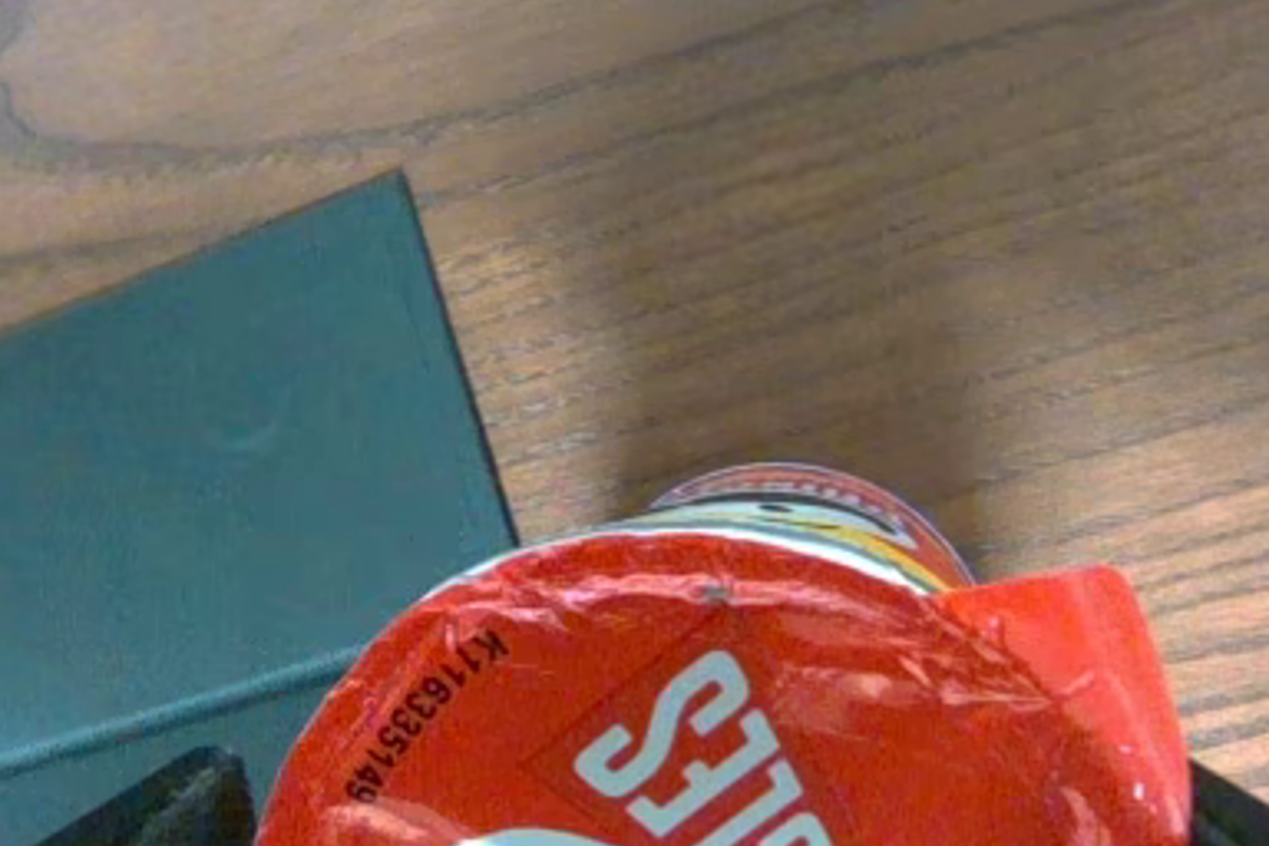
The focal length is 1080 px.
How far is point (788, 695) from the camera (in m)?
0.075
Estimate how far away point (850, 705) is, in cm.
7.4
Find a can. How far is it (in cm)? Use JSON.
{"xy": [731, 774], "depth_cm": 7.7}
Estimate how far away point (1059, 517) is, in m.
0.166
